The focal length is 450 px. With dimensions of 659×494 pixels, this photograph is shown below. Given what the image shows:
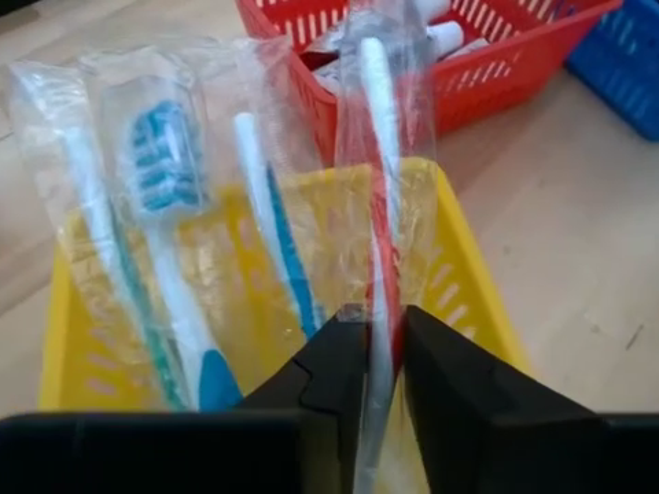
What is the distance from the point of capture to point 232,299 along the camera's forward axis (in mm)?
131

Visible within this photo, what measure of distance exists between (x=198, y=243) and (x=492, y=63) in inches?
5.49

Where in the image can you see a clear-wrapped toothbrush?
(374, 165)

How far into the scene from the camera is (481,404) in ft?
0.20

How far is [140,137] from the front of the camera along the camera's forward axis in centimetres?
12.8

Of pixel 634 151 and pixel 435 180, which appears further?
pixel 634 151

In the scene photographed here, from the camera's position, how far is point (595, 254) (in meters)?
0.18

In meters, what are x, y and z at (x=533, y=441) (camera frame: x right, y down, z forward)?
(0.021, 0.020, 0.045)

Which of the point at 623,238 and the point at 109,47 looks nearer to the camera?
the point at 623,238

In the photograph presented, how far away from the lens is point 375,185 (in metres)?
0.11

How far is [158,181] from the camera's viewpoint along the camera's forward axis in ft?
0.41

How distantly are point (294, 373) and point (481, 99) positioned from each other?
0.581 feet

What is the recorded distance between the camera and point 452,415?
0.223ft

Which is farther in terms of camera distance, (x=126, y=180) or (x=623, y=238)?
(x=623, y=238)

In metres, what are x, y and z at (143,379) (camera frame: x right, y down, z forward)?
(-0.053, 0.038, 0.126)

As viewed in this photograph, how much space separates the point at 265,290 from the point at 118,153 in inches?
2.27

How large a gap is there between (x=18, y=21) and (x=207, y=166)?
0.22m

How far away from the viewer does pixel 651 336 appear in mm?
167
